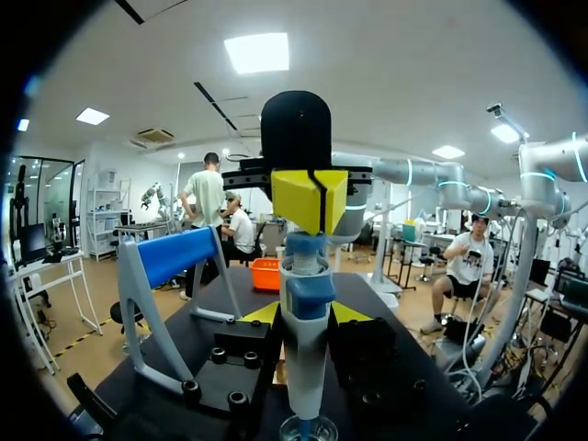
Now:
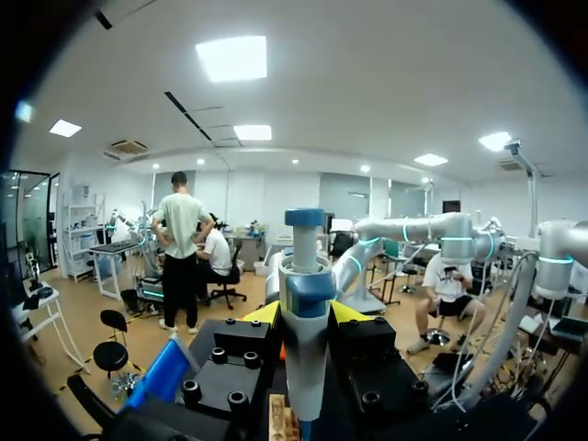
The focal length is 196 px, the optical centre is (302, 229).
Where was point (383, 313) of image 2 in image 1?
[399, 297]
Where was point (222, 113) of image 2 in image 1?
[247, 103]
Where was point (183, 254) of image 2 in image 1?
[209, 225]
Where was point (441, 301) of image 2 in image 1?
[456, 282]
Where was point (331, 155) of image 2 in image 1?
[351, 146]
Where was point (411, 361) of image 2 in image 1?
[423, 340]
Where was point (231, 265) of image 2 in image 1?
[255, 245]
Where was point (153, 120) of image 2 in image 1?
[181, 110]
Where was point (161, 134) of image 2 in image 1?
[188, 123]
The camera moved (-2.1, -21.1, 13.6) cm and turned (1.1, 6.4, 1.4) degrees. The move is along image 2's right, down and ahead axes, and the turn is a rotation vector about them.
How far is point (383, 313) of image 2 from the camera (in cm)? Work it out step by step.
Same point in image 1: (399, 297)
Lens distortion: too large to triangulate
Depth by eye ≈ 232.5 cm
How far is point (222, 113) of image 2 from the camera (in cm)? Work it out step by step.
Same point in image 1: (247, 103)
Lens distortion: too large to triangulate
Depth by eye ≈ 215.3 cm
